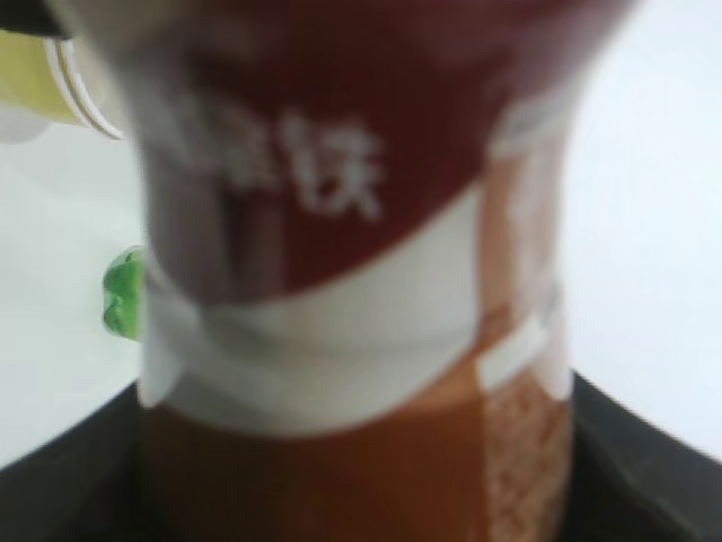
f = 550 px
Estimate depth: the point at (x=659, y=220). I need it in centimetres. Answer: Approximately 43.3 centimetres.
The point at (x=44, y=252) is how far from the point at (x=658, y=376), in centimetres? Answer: Around 45.5 centimetres.
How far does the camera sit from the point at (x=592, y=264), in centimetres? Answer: Depth: 44.2 centimetres.
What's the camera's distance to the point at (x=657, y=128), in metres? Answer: It's roughly 0.423 metres from the lens.
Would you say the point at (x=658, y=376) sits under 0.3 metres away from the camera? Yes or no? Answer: no
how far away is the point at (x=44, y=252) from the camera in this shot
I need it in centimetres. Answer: Its depth is about 31.0 centimetres.
